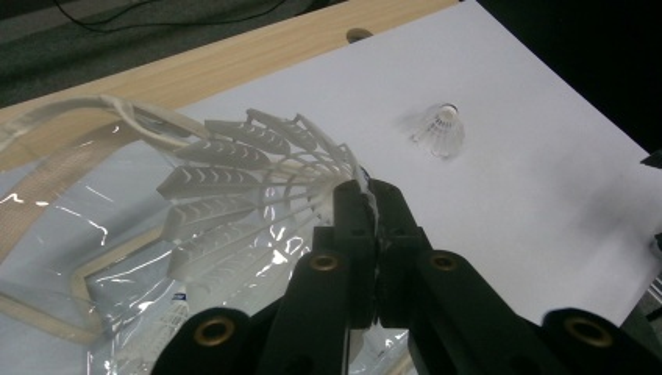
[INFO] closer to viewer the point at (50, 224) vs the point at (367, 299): The point at (367, 299)
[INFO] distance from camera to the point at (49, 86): 1114mm
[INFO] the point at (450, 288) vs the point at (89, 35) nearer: The point at (450, 288)
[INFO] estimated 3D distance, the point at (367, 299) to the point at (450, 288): 23mm
